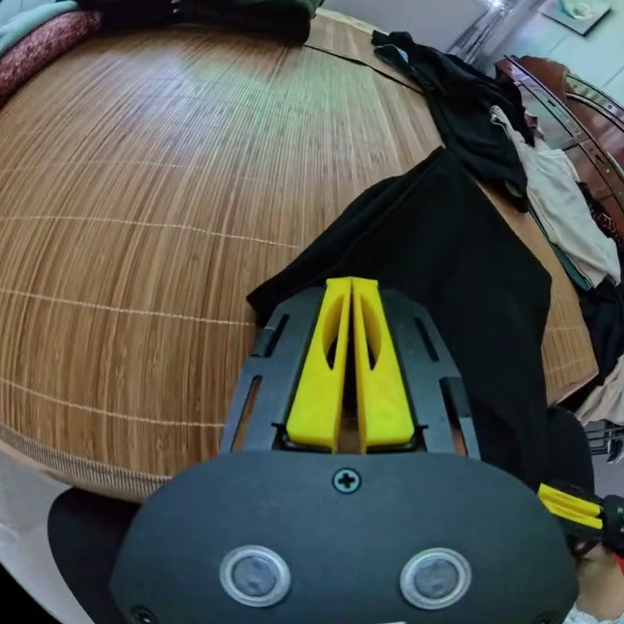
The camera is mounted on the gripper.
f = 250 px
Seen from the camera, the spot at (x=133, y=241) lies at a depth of 6.6 inches.
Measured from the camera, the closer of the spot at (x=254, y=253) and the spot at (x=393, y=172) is the spot at (x=254, y=253).
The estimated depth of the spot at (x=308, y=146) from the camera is 10.3 inches.
